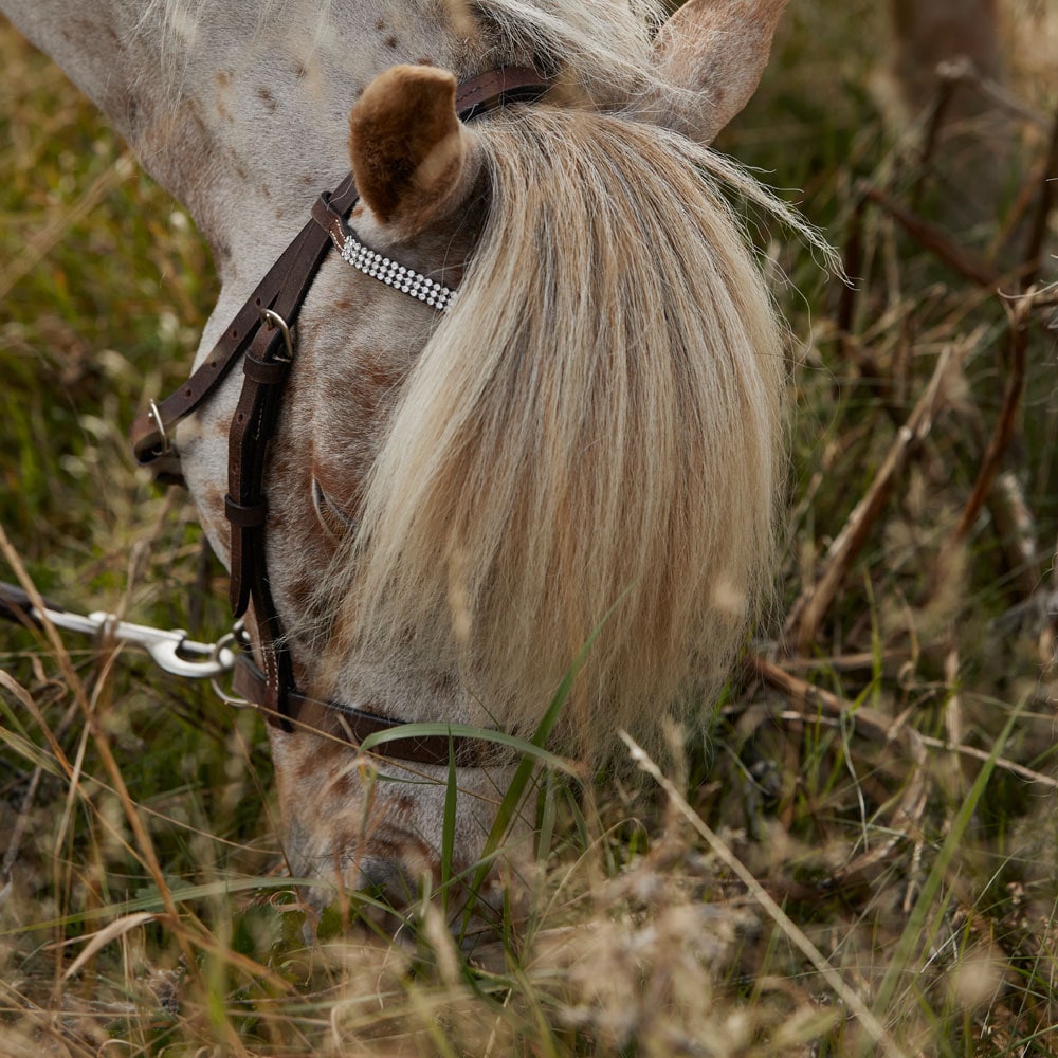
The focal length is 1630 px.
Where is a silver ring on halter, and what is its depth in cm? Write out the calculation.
Pixel: (217, 652)
Edges: (229, 705), (238, 621)
Size in pixels = sqrt((238 - 229)**2 + (705 - 621)**2) = 84 px
Actual size ~ 5.3 cm
Distance = focal length * actual size / size in pixels = 1630 * 5.3 / 84 = 102.8 cm
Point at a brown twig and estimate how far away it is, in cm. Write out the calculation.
Pixel: (871, 504)
Edges: (792, 641), (972, 336)
Size in pixels = sqrt((972 - 792)**2 + (641 - 336)**2) = 354 px
Actual size ~ 26.6 cm
Distance = focal length * actual size / size in pixels = 1630 * 26.6 / 354 = 122.5 cm
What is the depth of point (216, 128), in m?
0.972
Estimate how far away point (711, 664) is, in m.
0.908
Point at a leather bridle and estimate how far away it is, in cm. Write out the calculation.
Pixel: (253, 437)
Edges: (269, 717), (327, 194)
Size in pixels = sqrt((327 - 269)**2 + (717 - 194)**2) = 526 px
Actual size ~ 30.1 cm
Distance = focal length * actual size / size in pixels = 1630 * 30.1 / 526 = 93.3 cm
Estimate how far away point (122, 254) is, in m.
1.666
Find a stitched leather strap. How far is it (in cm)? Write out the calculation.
Pixel: (232, 345)
Edges: (141, 466), (354, 184)
Size in pixels = sqrt((354 - 141)**2 + (466 - 184)**2) = 353 px
Actual size ~ 20.5 cm
Distance = focal length * actual size / size in pixels = 1630 * 20.5 / 353 = 94.7 cm
